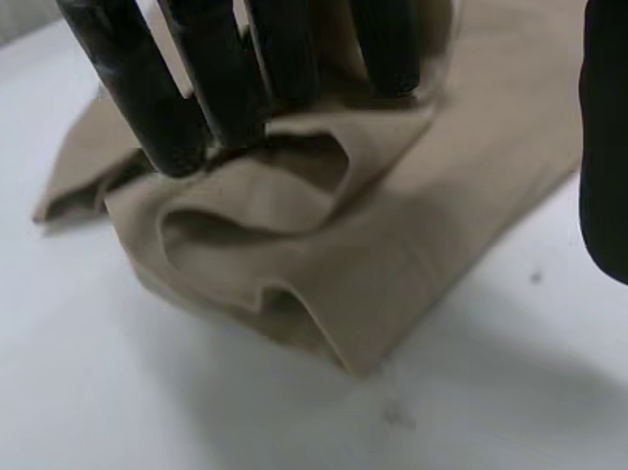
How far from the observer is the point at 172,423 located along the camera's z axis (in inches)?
10.76

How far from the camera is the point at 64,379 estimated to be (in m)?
0.307

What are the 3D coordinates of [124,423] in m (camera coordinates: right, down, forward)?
(-0.084, 0.084, 0.279)

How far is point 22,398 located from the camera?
0.306 meters

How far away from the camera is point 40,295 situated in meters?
0.356

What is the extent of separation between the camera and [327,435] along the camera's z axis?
246mm

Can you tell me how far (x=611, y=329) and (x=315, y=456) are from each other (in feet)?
0.437

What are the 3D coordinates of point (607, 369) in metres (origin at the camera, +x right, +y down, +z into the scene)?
(0.118, 0.054, 0.233)

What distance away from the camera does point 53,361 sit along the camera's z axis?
0.317m

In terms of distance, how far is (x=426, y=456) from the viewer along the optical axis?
0.752 ft

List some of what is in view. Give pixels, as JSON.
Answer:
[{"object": "shorts", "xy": [386, 239]}]

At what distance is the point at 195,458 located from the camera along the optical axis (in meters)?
0.257
